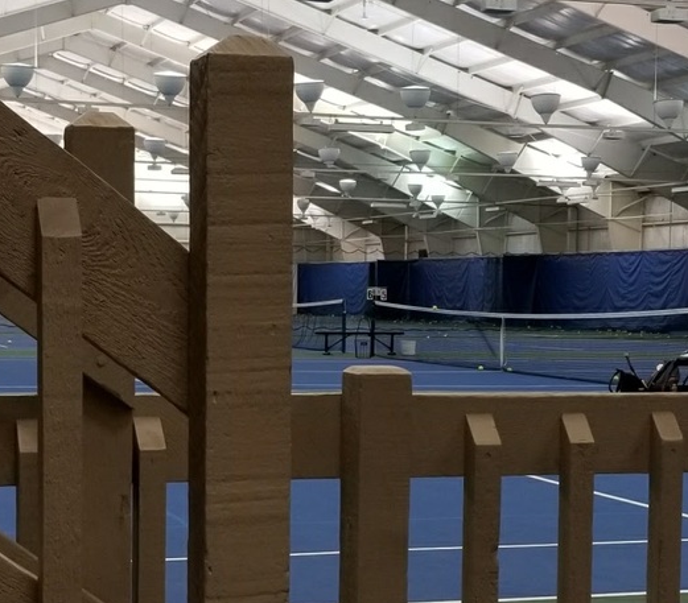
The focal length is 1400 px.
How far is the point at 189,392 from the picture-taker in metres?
1.70

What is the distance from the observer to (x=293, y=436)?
7.72 feet

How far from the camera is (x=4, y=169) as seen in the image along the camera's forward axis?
1.62 metres

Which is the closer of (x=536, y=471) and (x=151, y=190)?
(x=536, y=471)

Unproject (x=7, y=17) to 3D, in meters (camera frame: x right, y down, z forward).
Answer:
(-6.56, -5.53, 27.24)

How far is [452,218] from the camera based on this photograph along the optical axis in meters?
46.1

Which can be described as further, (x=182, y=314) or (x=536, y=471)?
(x=536, y=471)

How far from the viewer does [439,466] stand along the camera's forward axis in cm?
243

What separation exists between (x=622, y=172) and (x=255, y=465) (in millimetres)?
33278

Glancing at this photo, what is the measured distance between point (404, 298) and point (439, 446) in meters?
38.6

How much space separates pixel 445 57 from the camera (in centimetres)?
2875

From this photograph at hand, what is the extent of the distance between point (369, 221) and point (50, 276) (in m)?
50.5

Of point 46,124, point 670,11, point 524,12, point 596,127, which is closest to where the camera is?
point 670,11

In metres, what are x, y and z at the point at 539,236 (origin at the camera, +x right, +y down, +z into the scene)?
(6.03, -1.99, 43.41)

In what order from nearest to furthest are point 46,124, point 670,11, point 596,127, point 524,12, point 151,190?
point 670,11, point 524,12, point 596,127, point 46,124, point 151,190

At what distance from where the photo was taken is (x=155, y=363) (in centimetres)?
170

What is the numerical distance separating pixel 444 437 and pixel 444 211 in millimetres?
42337

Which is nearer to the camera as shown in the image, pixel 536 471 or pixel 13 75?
pixel 536 471

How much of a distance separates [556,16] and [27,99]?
14515 millimetres

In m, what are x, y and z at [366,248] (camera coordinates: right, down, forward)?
(0.85, -2.01, 53.47)

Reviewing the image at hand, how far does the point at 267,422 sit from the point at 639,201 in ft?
128

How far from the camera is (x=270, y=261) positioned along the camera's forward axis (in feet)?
5.50

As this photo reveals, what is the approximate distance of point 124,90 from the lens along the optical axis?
3686 cm
